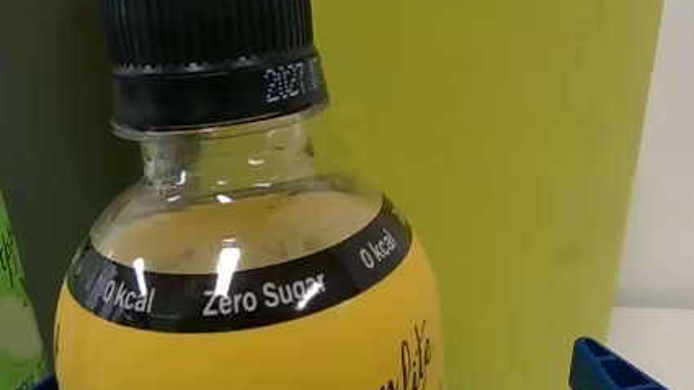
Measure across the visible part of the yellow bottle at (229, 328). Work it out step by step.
Actual size ≈ 5.7 cm
Endpoints: (55, 334), (439, 323)
Size in the image = √((439 − 55)² + (334 − 323)²) = 384 px
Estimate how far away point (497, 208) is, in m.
0.20
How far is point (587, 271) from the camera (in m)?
0.23
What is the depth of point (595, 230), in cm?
22.0
